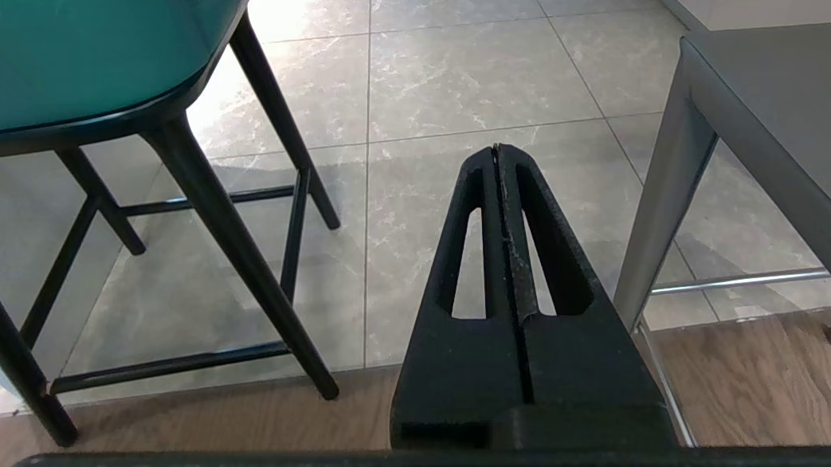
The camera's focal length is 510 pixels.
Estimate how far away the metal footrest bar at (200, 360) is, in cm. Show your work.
True span ~ 32.9 cm
Endpoints: (50, 386), (286, 346)
Apparent span = sqrt((286 - 50)**2 + (386 - 346)**2) = 239 px
Depth = focal length * true span / apparent span = 510 * 32.9 / 239 = 70.2 cm
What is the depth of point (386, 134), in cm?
130.0
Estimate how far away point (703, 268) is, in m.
0.951
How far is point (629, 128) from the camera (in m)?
1.279
